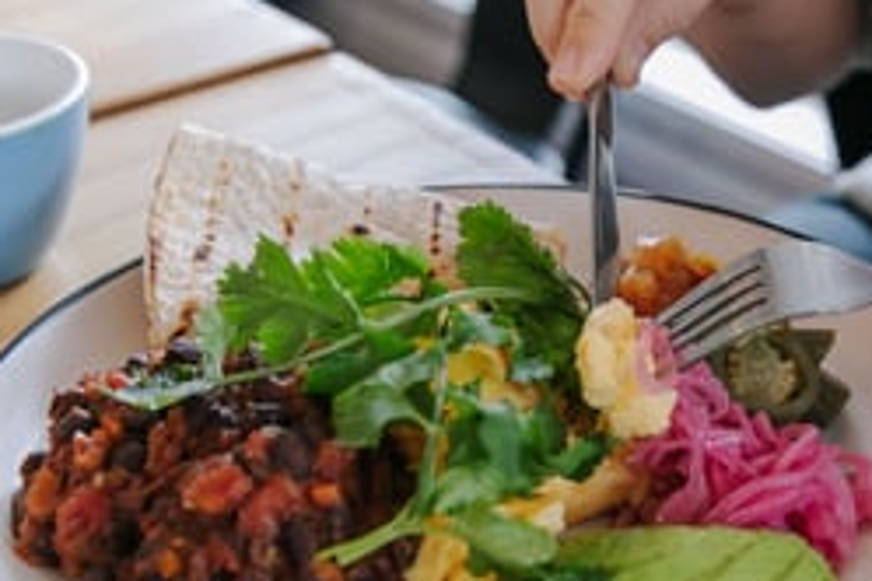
Tell me the distance from the viewpoint to the pita bread located at (257, 208). Answer in mm.
717 mm

What's the distance to the green herb garnish located at (411, 379) from the camera position? Answer in mm.
603 mm

Could you tell me how far apart the green herb garnish located at (411, 379) and the pita bread located at (257, 208) really are? Answer in mm.
133 mm

Please verify whether the lens is less than 300 mm from the spot at (383, 274). (yes/no)
No

how far is it the fork located at (835, 285) to the spot at (702, 341)
Answer in mm.
38 mm

distance from the spot at (611, 425) to the spot at (383, 274)? Answer in mm.
76 mm

Estimate the distance between the camera and the fork located at (835, 285). Answer in mm.
670 mm

What's the distance from my viewpoint to the spot at (702, 341)? Answer in mm.
664 mm

